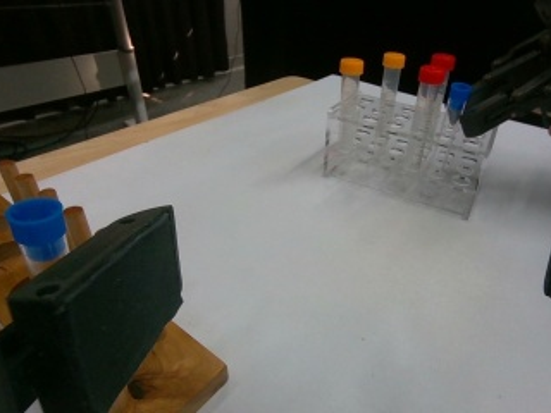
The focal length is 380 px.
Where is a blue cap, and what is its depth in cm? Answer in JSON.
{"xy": [33, 215], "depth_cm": 13.3}
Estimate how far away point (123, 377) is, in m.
0.064
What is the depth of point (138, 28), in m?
2.050
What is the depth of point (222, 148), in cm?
44.1
